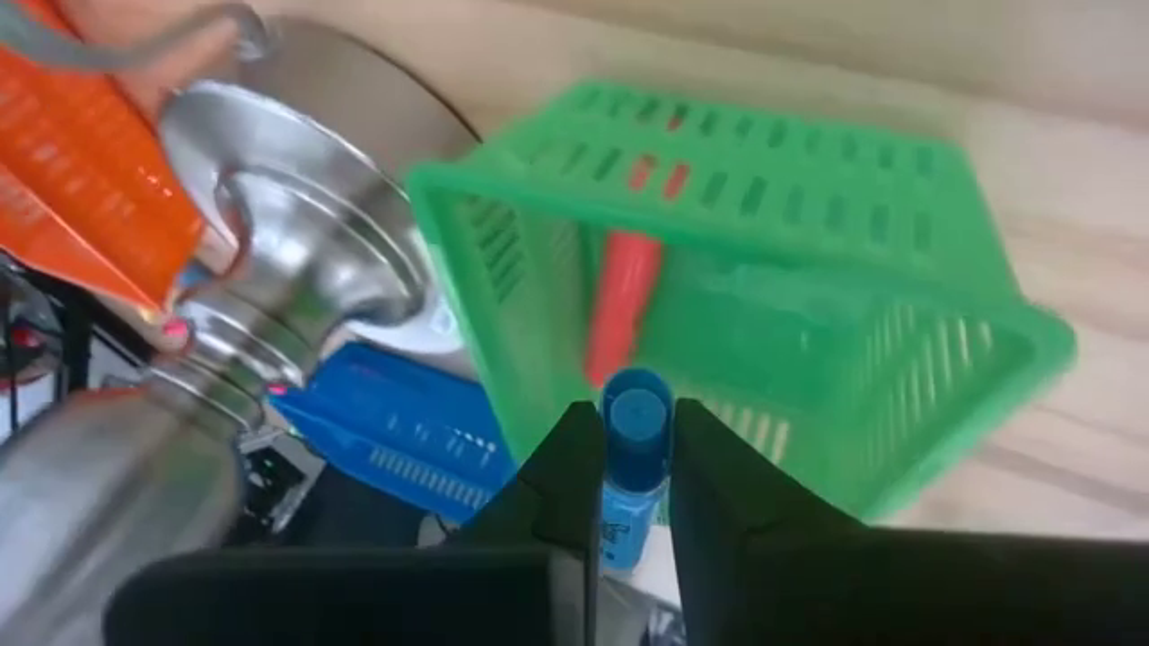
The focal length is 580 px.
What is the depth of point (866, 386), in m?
0.160
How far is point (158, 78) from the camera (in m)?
0.221
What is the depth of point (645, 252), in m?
0.160
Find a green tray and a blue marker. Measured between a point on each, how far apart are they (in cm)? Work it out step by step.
Green tray: at (756, 307), depth ≈ 18.2 cm
Blue marker: at (632, 456), depth ≈ 9.4 cm
Gap across the image ≈ 5.5 cm
Depth gap = 18.2 - 9.4 = 8.8 cm
Distance = √(gap across the image² + depth gap²) = √(5.5² + 8.8²) = 10.4 cm
